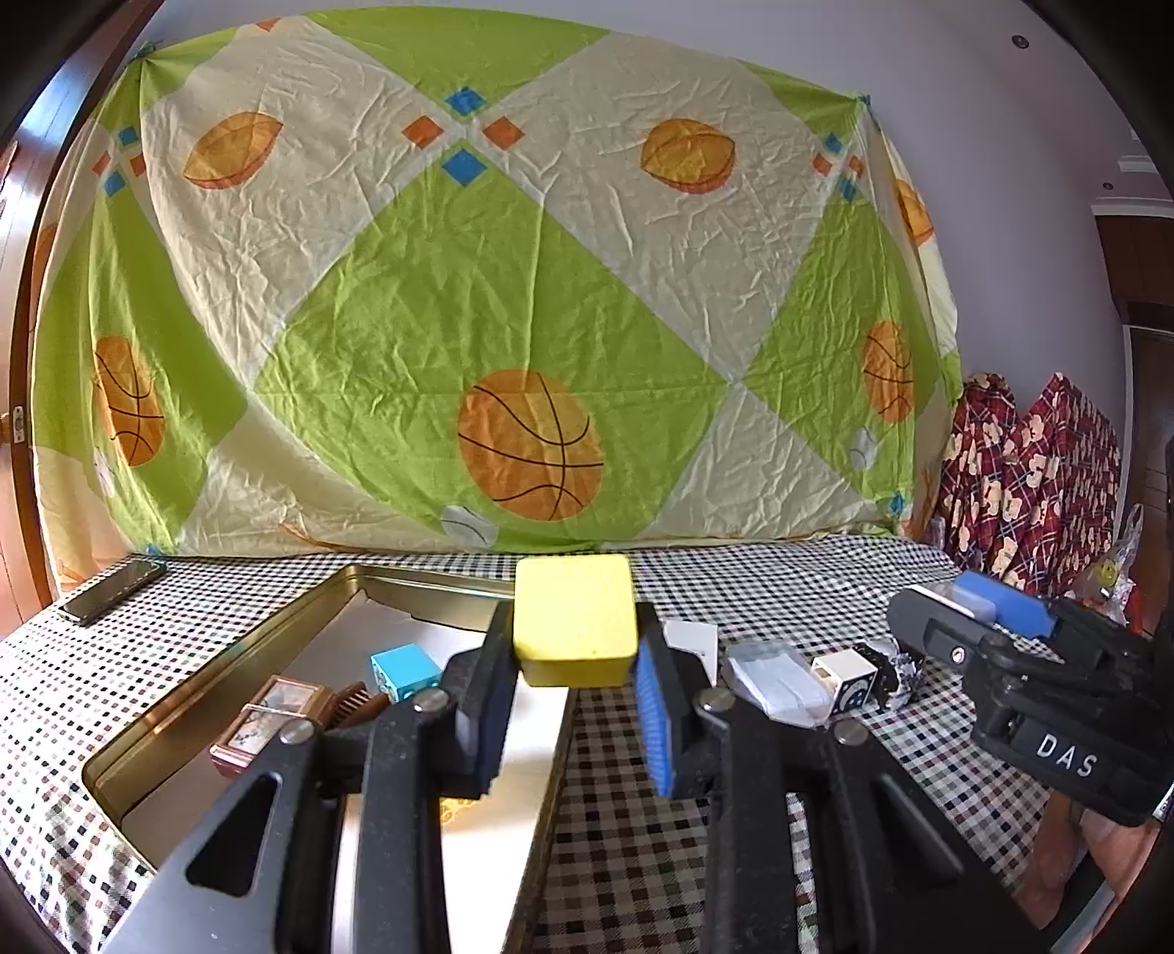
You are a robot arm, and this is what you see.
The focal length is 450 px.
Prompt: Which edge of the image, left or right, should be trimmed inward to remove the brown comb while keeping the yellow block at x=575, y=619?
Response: Left

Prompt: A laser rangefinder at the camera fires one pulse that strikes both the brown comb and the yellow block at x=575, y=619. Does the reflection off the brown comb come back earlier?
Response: No

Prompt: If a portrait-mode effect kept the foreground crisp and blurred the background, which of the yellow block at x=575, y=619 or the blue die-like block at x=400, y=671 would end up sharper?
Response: The yellow block

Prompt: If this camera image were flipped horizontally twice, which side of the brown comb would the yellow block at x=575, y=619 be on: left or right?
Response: Right

